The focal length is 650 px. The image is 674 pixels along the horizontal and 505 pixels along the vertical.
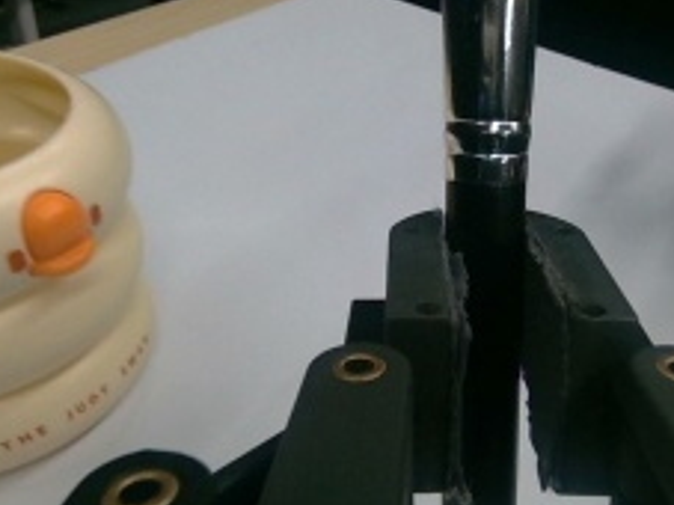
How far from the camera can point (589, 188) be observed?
14.06 inches

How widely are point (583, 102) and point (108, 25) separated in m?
0.37

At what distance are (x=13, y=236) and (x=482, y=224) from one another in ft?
0.39

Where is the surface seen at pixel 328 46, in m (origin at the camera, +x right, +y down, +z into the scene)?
(-0.005, -0.152, 0.473)

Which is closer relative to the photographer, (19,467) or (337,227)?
(19,467)

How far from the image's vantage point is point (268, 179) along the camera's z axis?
342 millimetres

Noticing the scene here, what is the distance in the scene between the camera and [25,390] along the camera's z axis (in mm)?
196

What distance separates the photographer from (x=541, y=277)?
0.09 m

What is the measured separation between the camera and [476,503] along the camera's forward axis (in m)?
0.10

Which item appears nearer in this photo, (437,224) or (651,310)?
(437,224)

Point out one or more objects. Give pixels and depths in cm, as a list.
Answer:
- shiny chrome ferrule [488,4]: 8.4 cm
- black handle [485,316]: 9.5 cm

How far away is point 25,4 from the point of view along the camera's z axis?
1.64 meters

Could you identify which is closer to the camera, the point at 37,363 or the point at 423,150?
the point at 37,363

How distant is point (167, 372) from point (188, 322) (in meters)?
0.03

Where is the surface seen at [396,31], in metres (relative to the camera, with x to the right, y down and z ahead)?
(0.048, -0.177, 0.507)

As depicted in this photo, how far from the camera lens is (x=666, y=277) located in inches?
11.94

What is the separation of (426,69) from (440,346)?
0.41m

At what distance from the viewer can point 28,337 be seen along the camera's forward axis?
0.18 m
